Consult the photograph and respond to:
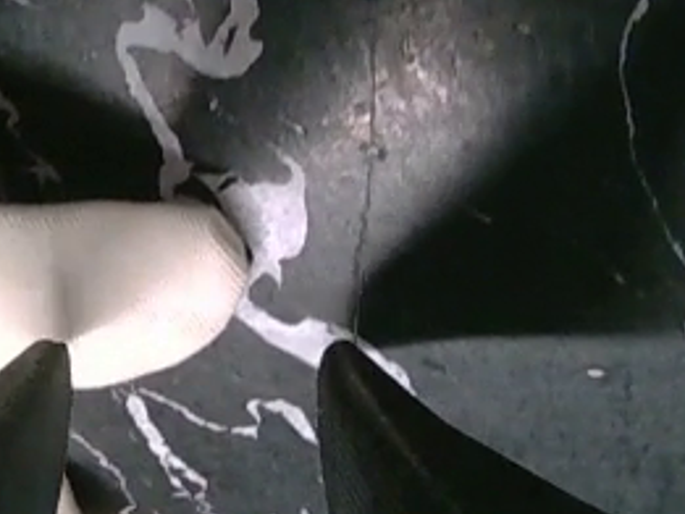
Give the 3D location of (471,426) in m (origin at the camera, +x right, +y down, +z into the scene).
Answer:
(0.019, 0.025, 0.160)

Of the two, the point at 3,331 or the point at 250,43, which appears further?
the point at 3,331

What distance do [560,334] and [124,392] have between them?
0.081 m

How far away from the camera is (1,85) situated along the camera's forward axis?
0.458 ft

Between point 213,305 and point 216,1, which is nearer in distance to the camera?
point 216,1

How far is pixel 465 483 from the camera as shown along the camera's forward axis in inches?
3.68

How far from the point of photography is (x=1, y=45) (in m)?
0.134

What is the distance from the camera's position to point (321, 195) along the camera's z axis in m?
0.136

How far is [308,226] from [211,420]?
0.180ft

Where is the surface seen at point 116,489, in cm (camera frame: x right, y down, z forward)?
(-4.6, 4.8, 20.9)

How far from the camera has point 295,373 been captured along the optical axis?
16.4 centimetres

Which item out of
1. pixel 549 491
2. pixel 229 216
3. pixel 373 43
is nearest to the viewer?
pixel 549 491

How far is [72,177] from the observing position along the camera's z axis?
5.82 inches

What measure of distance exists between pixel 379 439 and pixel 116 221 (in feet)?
0.179

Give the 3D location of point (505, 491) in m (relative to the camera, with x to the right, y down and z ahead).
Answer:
(0.014, 0.020, 0.093)

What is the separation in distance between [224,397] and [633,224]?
0.256 feet

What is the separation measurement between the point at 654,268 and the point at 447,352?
1.31 inches

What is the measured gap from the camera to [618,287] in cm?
13.3

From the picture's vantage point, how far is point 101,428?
0.194m

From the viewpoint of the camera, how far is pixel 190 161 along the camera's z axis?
13.9 centimetres

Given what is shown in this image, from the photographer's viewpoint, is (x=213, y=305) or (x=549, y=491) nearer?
(x=549, y=491)

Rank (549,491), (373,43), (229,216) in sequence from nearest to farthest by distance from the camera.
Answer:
(549,491)
(373,43)
(229,216)

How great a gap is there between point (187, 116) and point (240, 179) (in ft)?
0.037
